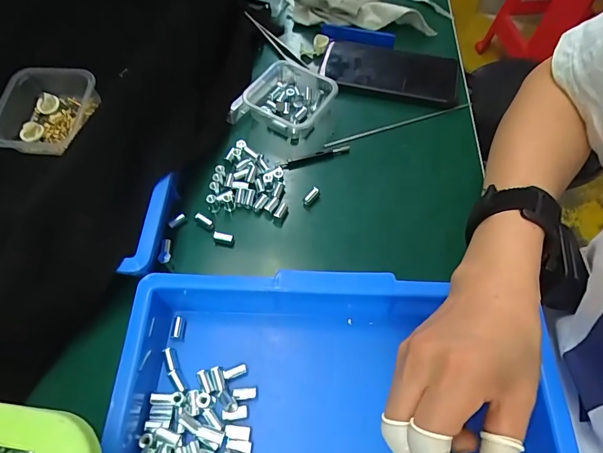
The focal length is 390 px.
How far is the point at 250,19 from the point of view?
1.685ft

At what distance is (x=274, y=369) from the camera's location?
0.299 m

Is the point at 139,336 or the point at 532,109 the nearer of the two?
the point at 139,336

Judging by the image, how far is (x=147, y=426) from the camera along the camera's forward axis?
0.270 m

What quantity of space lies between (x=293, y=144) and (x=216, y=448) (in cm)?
29.1

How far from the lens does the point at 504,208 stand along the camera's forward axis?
0.268 m

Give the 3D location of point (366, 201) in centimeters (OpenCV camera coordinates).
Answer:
(6.4, -2.5, 38.0)

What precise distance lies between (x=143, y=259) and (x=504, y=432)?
257 millimetres

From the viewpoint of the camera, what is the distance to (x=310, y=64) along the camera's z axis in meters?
0.483

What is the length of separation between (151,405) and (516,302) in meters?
0.251

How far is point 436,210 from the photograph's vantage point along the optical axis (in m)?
0.375

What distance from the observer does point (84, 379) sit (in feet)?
1.043

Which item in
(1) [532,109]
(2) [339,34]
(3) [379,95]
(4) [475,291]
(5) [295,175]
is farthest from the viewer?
(2) [339,34]

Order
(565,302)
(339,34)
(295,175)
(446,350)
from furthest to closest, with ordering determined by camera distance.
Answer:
(339,34), (295,175), (565,302), (446,350)

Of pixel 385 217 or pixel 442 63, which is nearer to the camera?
pixel 385 217

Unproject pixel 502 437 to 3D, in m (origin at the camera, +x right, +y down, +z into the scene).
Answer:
(0.103, 0.108, 0.200)

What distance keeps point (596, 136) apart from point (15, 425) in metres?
0.426

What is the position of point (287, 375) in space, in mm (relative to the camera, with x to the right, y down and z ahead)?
(-11, 114, 297)

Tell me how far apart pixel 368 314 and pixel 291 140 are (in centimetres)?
20.4

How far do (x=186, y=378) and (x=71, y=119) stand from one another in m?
0.257

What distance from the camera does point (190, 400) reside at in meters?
0.278

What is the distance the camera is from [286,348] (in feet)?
1.008

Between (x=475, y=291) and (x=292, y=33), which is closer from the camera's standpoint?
(x=475, y=291)
